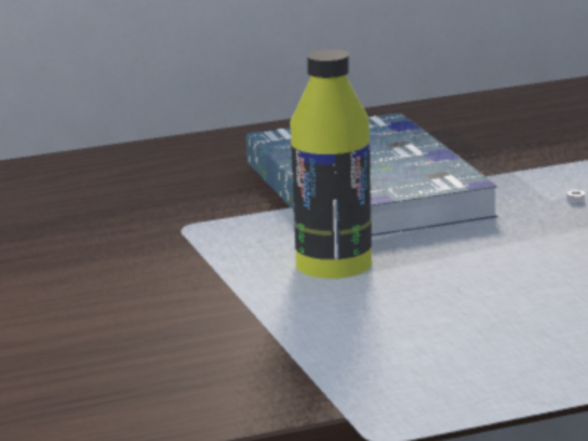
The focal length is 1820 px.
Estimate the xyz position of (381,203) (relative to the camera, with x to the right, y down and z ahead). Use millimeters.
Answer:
(67, -13, 1407)

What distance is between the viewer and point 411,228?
1.424 meters

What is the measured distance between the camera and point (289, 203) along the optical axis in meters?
1.483

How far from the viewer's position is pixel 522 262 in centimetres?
135.4

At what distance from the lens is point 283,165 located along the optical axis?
150.0 cm

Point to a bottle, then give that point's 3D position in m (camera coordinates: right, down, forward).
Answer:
(331, 172), at (0.027, -0.035, 1.307)

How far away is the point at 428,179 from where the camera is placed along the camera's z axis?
1453 mm

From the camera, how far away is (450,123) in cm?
167.4

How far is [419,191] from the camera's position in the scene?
1428mm

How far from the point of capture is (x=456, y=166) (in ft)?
4.860

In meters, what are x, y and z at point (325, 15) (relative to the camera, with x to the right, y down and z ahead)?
(0.031, -0.202, 1.794)

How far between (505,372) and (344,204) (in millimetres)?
201
